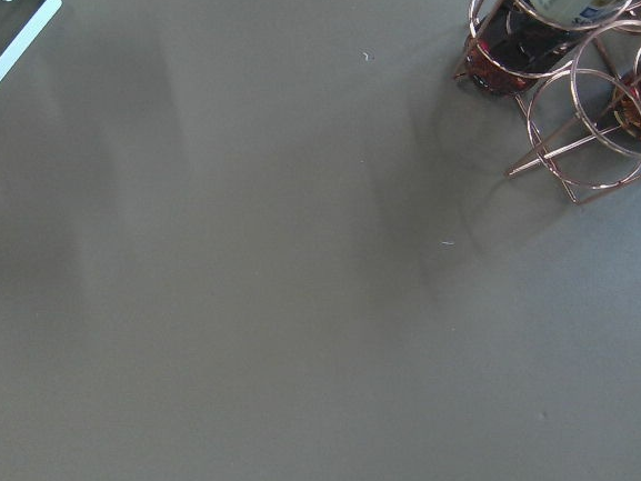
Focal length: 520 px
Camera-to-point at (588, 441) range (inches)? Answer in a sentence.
The point at (588, 441) sits 14.3 inches from the camera.
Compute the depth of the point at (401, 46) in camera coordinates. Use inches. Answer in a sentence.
The estimated depth of the point at (401, 46) from the camera is 16.4 inches.
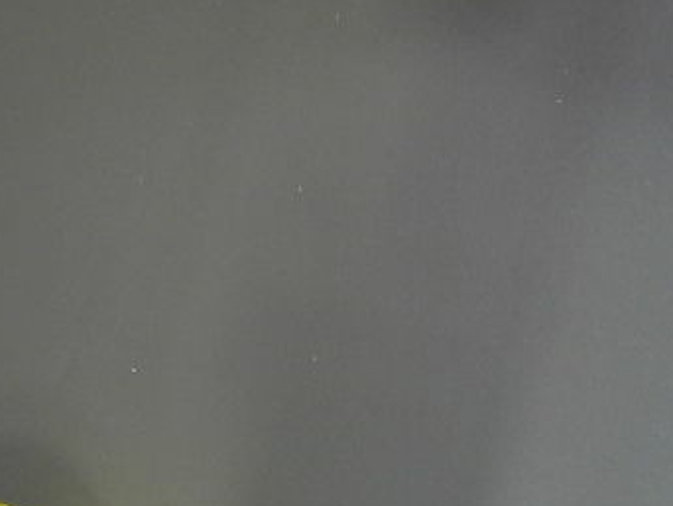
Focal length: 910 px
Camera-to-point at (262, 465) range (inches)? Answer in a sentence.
The point at (262, 465) sits 14.0 inches from the camera.
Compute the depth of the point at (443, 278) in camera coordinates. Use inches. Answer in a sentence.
The estimated depth of the point at (443, 278) from the camera is 13.5 inches.
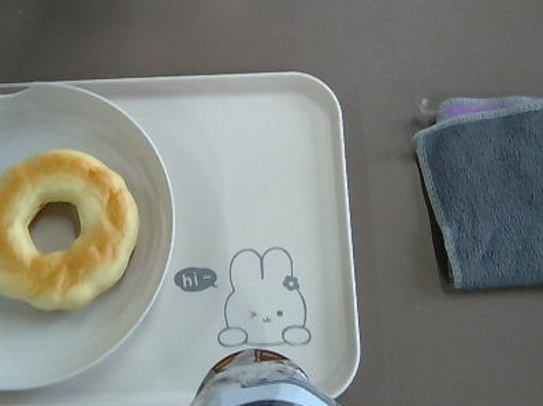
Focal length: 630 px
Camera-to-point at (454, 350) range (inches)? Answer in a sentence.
The point at (454, 350) sits 16.4 inches from the camera.
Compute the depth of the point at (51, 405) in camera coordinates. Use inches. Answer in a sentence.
The estimated depth of the point at (51, 405) from the camera is 15.6 inches.
